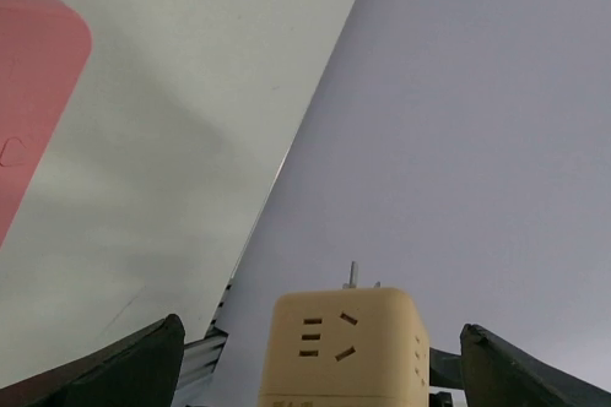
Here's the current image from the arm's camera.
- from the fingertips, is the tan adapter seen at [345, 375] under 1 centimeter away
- no
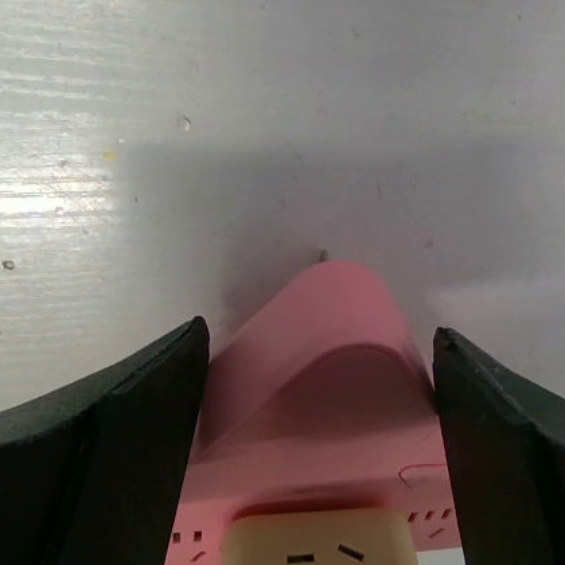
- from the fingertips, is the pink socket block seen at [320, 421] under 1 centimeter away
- no
